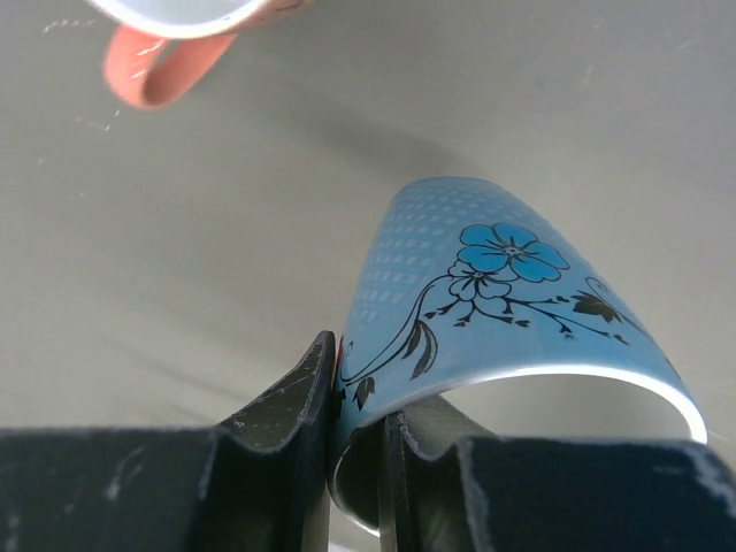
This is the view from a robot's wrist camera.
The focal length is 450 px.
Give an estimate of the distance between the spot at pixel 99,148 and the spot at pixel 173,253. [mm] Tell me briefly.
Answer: Best guess: 71 millimeters.
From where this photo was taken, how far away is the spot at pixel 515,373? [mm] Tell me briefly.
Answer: Maybe 78 millimeters.
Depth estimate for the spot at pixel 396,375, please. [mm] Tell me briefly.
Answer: Close to 87 millimeters.
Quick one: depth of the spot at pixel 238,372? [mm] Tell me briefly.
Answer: Estimated at 323 millimeters.
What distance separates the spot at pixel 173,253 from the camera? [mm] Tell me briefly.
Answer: 282 millimeters.
